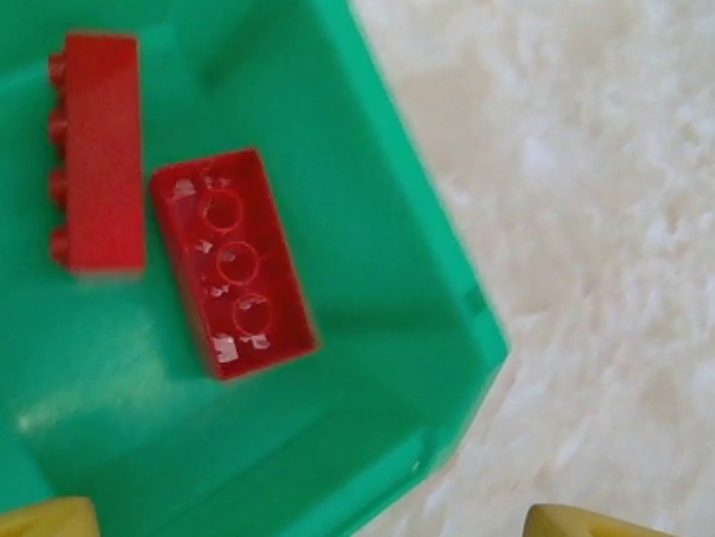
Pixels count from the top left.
Prompt: Tell me the distance from the viewpoint to point (x=4, y=403). Give it in cm.
Response: 17.5

Prompt: Given point (x=37, y=188) and point (x=534, y=99), return the one closer to the camera.
Response: point (x=37, y=188)

Prompt: As seen in the photo, which lies farther from the camera: point (x=630, y=182) or the green bin at (x=385, y=207)?
Response: point (x=630, y=182)

